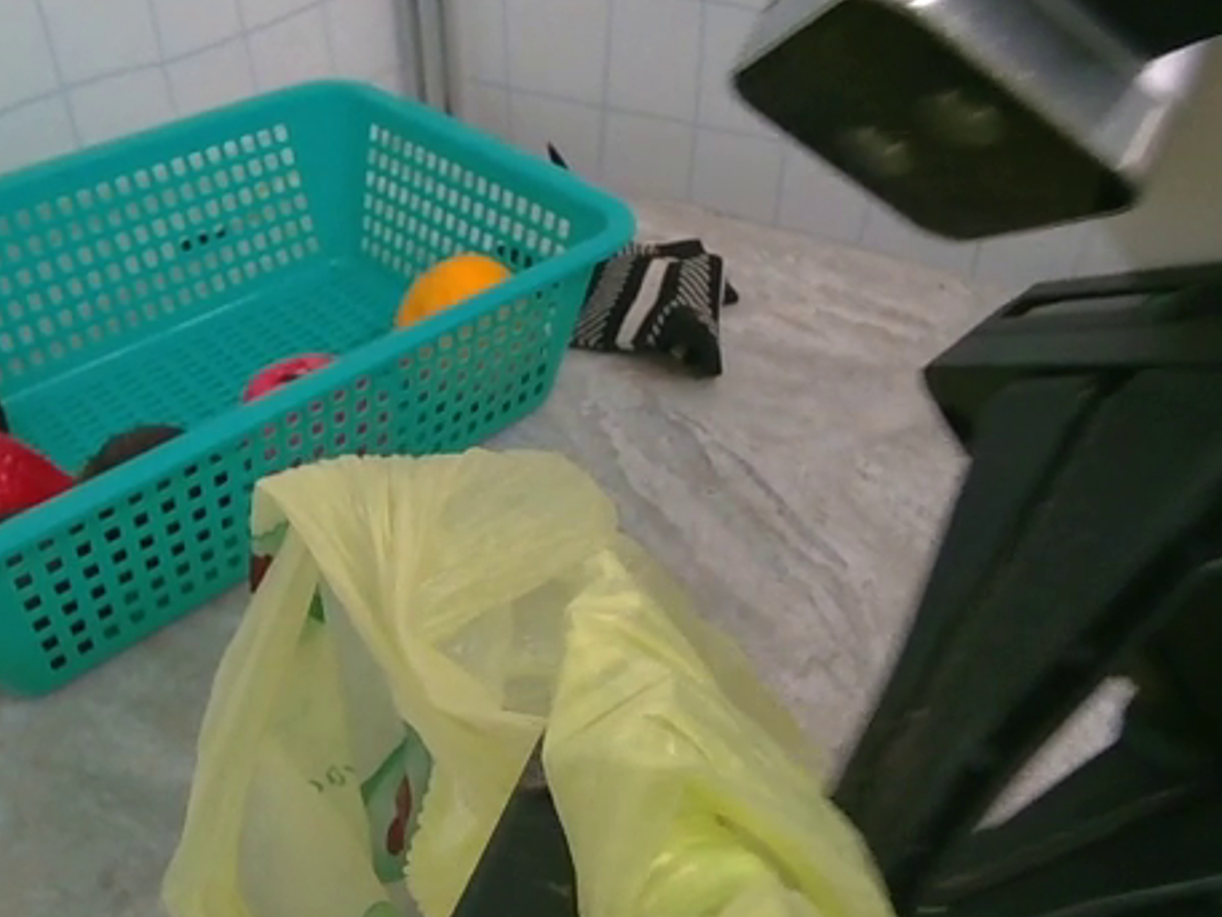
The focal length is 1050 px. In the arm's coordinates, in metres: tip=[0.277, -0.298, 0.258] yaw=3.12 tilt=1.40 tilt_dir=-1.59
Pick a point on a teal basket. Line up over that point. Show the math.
Teal basket: pixel (185, 544)
Spot straight below the gripper: below the picture
Gap right in the picture: about -0.154 m
Gap up in the picture: about 0.233 m
Picture right, in the arm's axes = (cos(yaw), sin(yaw)) = (cos(3.12), sin(3.12)) = (-1.000, 0.022)
Picture up, in the arm's axes = (-sin(yaw), cos(yaw)) = (-0.022, -1.000)
Move = gap right * picture right + gap up * picture up = -0.154 * (-1.000, 0.022) + 0.233 * (-0.022, -1.000) = (0.149, -0.236) m
New position = tip + move = (0.277, -0.298) + (0.149, -0.236) = (0.426, -0.534) m
Distance to move = sqrt(0.149^2 + (-0.236)^2) = 0.279 m
Lined up to begin with (within 0.02 m)? 0.279 >= 0.02, so no
